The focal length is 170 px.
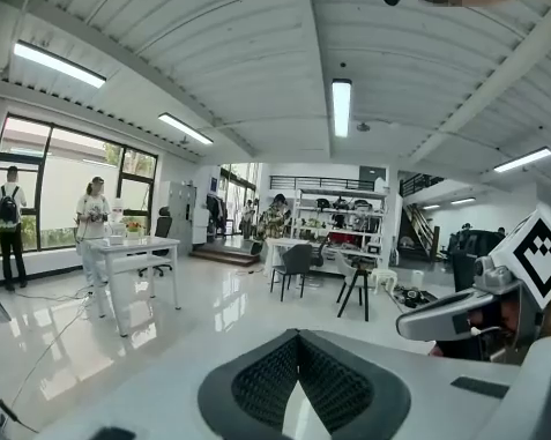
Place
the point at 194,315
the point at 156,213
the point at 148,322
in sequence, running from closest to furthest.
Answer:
1. the point at 148,322
2. the point at 194,315
3. the point at 156,213

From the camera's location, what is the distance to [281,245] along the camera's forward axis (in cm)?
277.3

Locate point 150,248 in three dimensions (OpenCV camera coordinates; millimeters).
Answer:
(-1156, 235, 1439)

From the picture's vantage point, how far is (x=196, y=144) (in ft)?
14.030

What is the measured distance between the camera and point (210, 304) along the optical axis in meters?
1.947

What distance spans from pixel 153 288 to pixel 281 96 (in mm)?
3110

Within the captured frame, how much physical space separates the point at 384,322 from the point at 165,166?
551.0 cm

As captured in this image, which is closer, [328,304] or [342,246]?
[328,304]

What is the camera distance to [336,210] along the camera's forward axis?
331.4 centimetres

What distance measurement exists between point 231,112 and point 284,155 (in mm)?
1776

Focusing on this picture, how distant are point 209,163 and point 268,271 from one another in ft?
12.057

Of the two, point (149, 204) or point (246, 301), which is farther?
point (149, 204)

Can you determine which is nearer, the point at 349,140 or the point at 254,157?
the point at 349,140

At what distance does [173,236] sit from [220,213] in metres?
1.832

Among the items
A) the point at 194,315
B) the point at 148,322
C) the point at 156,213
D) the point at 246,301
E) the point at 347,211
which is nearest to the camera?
the point at 148,322

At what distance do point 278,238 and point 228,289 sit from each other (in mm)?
1275

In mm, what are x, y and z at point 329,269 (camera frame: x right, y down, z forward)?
(1103, 1006, 3332)

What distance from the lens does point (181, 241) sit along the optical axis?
167.84 inches

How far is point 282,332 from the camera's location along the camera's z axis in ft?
4.850

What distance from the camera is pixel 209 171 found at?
18.773ft

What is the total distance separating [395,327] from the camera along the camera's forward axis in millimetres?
1455

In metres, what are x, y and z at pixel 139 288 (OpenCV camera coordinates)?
(-1.985, 0.905, 2.077)

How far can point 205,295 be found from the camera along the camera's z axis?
2198 millimetres
